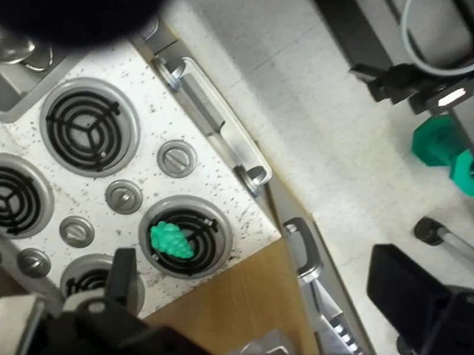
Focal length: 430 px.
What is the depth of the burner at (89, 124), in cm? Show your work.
True size ≈ 12.9 cm
Endpoints: (82, 78), (97, 176)
Size in pixels = √((97 − 82)² + (176 − 78)²) = 99 px
Depth = focal length × true size / size in pixels = 430 × 12.9 / 99 = 56.0 cm
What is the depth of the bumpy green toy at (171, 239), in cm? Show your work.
True size ≈ 5.8 cm
Endpoints: (149, 232), (190, 246)
Size in pixels = √((190 − 149)² + (246 − 232)²) = 43 px
Depth = focal length × true size / size in pixels = 430 × 5.8 / 43 = 58.0 cm
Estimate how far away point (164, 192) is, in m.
0.599
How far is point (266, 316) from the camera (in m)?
0.496
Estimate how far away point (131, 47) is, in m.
0.526
